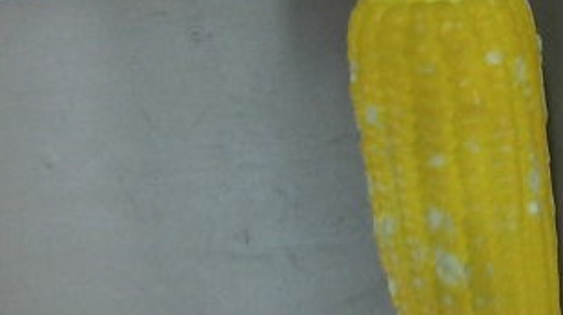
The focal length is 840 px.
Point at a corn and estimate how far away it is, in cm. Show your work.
Position in the image: (443, 44)
Endpoints: (376, 230), (552, 212)
Apparent size = sqrt((552 - 376)^2 + (230 - 212)^2) = 177 px
Real size: about 4.6 cm
Depth = focal length * real size / apparent size = 840 * 4.6 / 177 = 21.8 cm
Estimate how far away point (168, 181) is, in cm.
25.8
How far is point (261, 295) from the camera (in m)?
0.270
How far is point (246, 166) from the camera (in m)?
0.257
